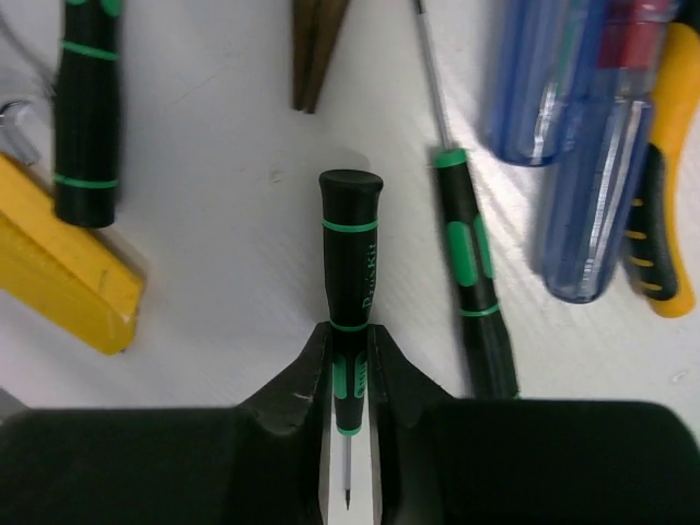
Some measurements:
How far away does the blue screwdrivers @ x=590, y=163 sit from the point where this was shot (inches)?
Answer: 4.5 inches
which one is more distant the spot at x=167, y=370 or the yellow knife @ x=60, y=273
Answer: the spot at x=167, y=370
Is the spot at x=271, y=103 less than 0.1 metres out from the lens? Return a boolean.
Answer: false
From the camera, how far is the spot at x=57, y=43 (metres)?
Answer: 0.118 metres
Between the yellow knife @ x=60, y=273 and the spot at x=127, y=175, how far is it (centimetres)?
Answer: 4.0 centimetres
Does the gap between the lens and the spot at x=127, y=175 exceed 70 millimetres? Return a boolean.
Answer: true
